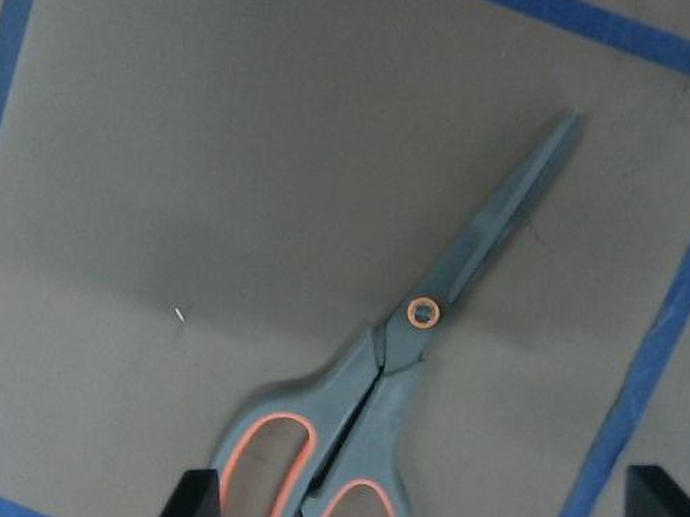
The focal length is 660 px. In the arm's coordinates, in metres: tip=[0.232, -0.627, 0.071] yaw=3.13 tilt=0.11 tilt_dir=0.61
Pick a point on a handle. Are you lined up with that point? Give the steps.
Handle: pixel (364, 464)
Spot straight below the gripper: (420, 380)
Offset right in the picture: about -0.020 m
Offset up in the picture: about -0.031 m
Picture right, in the arm's axes = (cos(yaw), sin(yaw)) = (cos(3.13), sin(3.13)) = (-1.000, 0.012)
Picture up, in the arm's axes = (-sin(yaw), cos(yaw)) = (-0.012, -1.000)
Move = offset right * picture right + offset up * picture up = -0.020 * (-1.000, 0.012) + (-0.031) * (-0.012, -1.000) = (0.020, 0.031) m
Goal = tip + move = (0.232, -0.627) + (0.020, 0.031) = (0.252, -0.596) m
Length of the move = sqrt(0.020^2 + 0.031^2) = 0.037 m
Lined up (within 0.02 m)? 0.037 >= 0.02, so no
